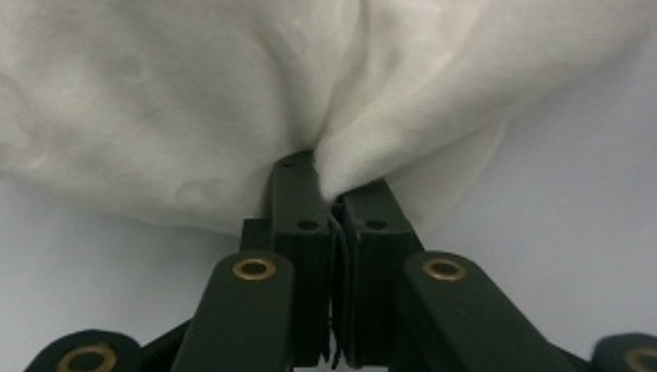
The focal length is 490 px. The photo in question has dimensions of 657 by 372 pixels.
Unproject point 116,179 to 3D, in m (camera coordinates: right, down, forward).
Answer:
(-0.045, -0.001, 0.100)

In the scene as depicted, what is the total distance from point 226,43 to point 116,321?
0.211 ft

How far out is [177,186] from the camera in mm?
103

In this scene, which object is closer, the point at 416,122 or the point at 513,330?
the point at 513,330

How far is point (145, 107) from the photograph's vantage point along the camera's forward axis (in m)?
0.098

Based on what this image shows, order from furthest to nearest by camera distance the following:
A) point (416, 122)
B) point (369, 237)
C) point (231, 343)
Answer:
point (416, 122) > point (369, 237) > point (231, 343)

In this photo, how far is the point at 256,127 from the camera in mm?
106

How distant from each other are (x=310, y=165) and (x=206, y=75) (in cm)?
2.9

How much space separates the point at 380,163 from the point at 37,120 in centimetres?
6.8

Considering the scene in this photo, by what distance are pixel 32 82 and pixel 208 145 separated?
0.117ft

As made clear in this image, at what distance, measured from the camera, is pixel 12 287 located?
0.108 metres

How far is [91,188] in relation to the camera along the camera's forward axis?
0.324 feet

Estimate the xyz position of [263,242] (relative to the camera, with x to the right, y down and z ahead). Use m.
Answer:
(-0.012, 0.011, 0.091)

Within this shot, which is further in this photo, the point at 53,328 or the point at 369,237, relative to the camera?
the point at 53,328

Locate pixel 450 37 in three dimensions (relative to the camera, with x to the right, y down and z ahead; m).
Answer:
(0.025, -0.031, 0.108)

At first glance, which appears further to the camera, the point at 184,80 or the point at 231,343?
the point at 184,80

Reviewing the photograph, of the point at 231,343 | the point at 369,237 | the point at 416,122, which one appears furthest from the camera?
the point at 416,122

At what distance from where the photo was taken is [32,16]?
86mm

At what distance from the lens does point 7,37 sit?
0.086m

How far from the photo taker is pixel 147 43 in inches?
3.67

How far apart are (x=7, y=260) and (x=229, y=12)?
0.080 meters

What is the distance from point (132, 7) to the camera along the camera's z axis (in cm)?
8.9
